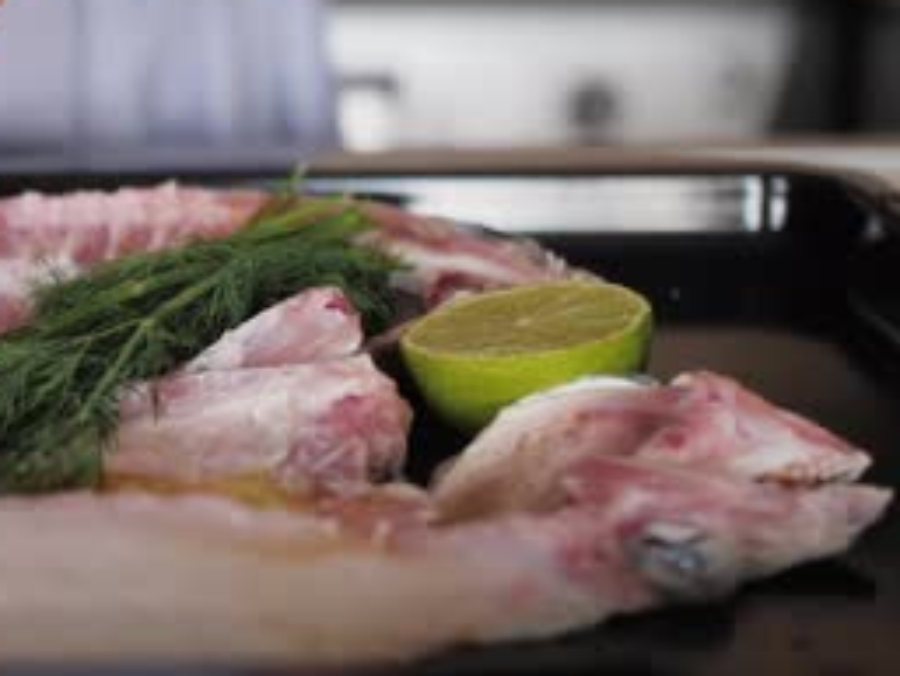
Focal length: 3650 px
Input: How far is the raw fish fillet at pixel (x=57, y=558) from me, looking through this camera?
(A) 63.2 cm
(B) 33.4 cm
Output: A
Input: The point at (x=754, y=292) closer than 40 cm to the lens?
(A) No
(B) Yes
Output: A
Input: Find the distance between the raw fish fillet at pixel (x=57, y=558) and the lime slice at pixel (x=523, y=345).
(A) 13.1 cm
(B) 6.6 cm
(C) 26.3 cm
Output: A
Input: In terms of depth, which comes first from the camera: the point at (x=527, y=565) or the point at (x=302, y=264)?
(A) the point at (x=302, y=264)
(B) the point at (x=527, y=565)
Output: B
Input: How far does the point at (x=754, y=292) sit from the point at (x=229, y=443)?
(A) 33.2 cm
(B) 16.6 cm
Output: B
